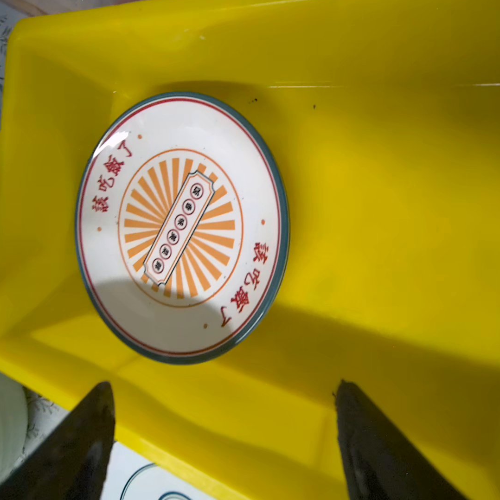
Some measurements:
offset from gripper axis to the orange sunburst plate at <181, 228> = 3.6 centimetres to the left, 3.4 centimetres down
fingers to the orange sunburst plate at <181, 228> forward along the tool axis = 17.0 centimetres
